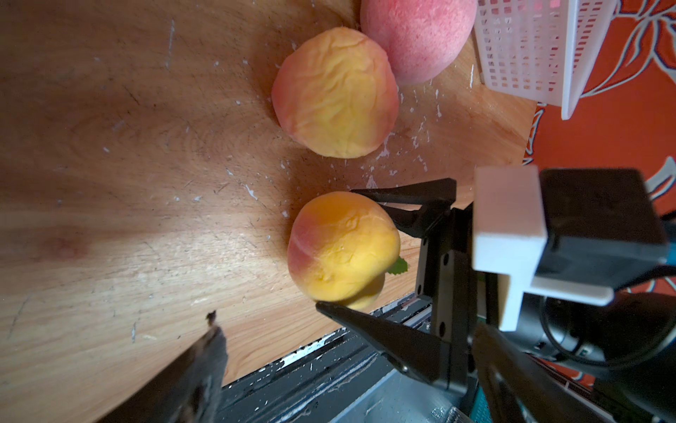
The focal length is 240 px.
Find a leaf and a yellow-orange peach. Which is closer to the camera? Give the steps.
Leaf: pixel (400, 266), depth ≈ 17.2 cm
Yellow-orange peach: pixel (334, 89), depth ≈ 11.8 cm
Depths: 11.8 < 17.2
Answer: yellow-orange peach
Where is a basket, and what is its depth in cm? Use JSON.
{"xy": [538, 38], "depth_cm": 24.3}
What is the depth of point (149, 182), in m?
0.124
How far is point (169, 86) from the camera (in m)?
0.120
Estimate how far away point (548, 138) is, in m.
0.617
